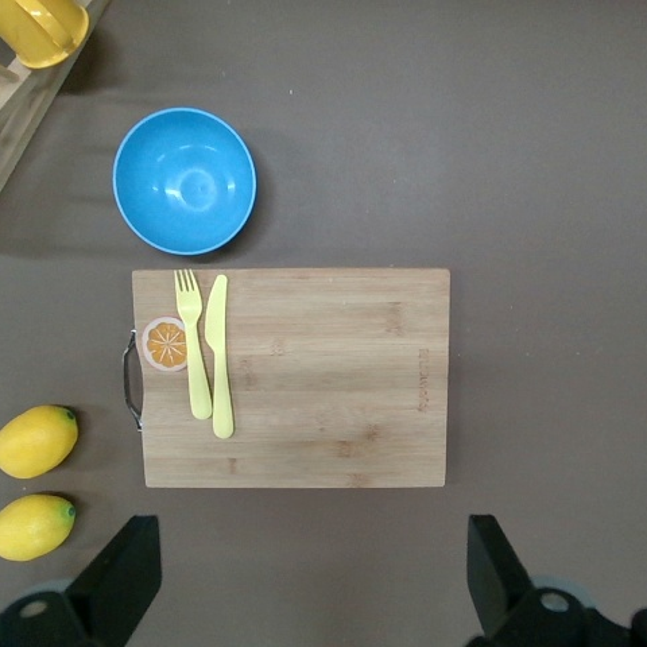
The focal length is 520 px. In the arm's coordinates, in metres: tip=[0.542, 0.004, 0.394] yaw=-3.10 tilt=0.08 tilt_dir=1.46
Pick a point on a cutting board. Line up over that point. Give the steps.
Cutting board: pixel (339, 351)
Going straight down, the gripper lands at: (342, 326)
Error right in the picture ≈ -0.005 m
Error up in the picture ≈ -0.026 m
Picture right, in the arm's axes = (cos(yaw), sin(yaw)) = (cos(-3.10), sin(-3.10)) = (-0.999, -0.042)
Picture up, in the arm's axes = (-sin(yaw), cos(yaw)) = (0.042, -0.999)
Move = error right × picture right + error up × picture up = -0.005 × (-0.999, -0.042) + (-0.026) × (0.042, -0.999) = (0.004, 0.026) m
Target = tip + move = (0.542, 0.004) + (0.004, 0.026) = (0.546, 0.030) m
Distance to move = √(0.004² + 0.026²) = 0.026 m
Already lined up (within 0.02 m)? 0.026 ≥ 0.02, so no
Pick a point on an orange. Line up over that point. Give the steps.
Orange: pixel (165, 351)
Going straight down, the gripper lands at: (342, 326)
Error right in the picture ≈ -0.188 m
Error up in the picture ≈ -0.021 m
Picture right, in the arm's axes = (cos(yaw), sin(yaw)) = (cos(-3.10), sin(-3.10)) = (-0.999, -0.042)
Picture up, in the arm's axes = (-sin(yaw), cos(yaw)) = (0.042, -0.999)
Move = error right × picture right + error up × picture up = -0.188 × (-0.999, -0.042) + (-0.021) × (0.042, -0.999) = (0.187, 0.029) m
Target = tip + move = (0.542, 0.004) + (0.187, 0.029) = (0.729, 0.033) m
Distance to move = √(0.187² + 0.029²) = 0.189 m
Already lined up (within 0.02 m)? 0.189 ≥ 0.02, so no
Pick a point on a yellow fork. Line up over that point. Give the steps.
Yellow fork: pixel (189, 302)
Going straight down, the gripper lands at: (342, 326)
Error right in the picture ≈ -0.159 m
Error up in the picture ≈ 0.030 m
Picture right, in the arm's axes = (cos(yaw), sin(yaw)) = (cos(-3.10), sin(-3.10)) = (-0.999, -0.042)
Picture up, in the arm's axes = (-sin(yaw), cos(yaw)) = (0.042, -0.999)
Move = error right × picture right + error up × picture up = -0.159 × (-0.999, -0.042) + 0.030 × (0.042, -0.999) = (0.160, -0.023) m
Target = tip + move = (0.542, 0.004) + (0.160, -0.023) = (0.702, -0.019) m
Distance to move = √(0.160² + (-0.023)²) = 0.162 m
Already lined up (within 0.02 m)? 0.162 ≥ 0.02, so no
